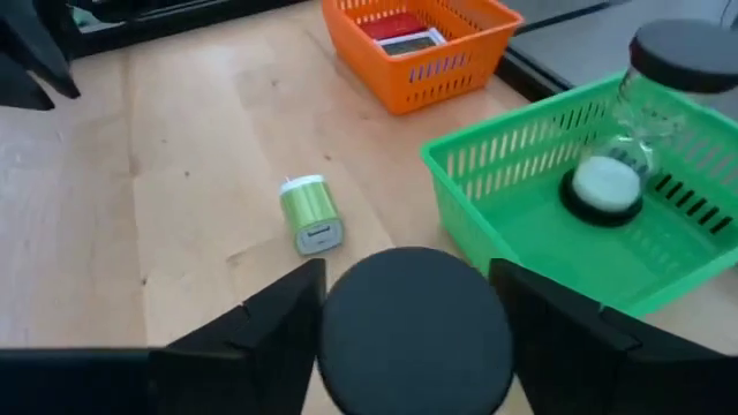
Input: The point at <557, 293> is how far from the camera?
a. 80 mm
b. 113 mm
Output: a
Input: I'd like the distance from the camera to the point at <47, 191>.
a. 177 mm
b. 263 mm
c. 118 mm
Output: b
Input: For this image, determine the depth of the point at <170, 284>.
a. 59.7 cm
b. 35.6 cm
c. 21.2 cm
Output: c
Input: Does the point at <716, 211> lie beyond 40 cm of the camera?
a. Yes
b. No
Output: b
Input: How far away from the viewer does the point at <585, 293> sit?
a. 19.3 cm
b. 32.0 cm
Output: a
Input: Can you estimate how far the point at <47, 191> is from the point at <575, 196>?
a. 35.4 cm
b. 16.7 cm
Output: a
